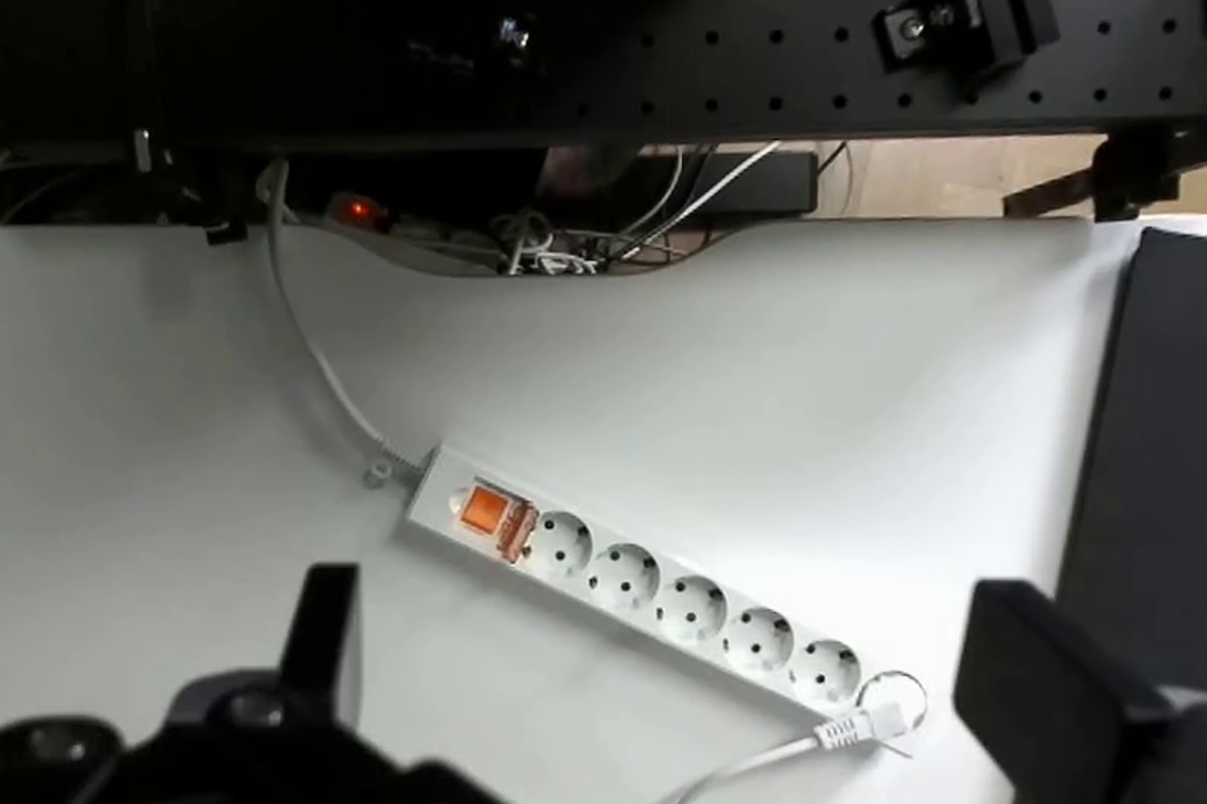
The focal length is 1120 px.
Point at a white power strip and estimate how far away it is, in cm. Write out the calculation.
Pixel: (535, 533)
Edge pixels: (422, 481), (859, 689)
Span in the image = √((859 - 422)² + (689 - 481)²) = 484 px
Actual span ≈ 28.5 cm
Depth = focal length × actual span / span in the image = 1120 × 28.5 / 484 = 66.0 cm
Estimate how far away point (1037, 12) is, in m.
0.498
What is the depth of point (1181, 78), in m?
0.518
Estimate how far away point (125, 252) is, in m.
0.650
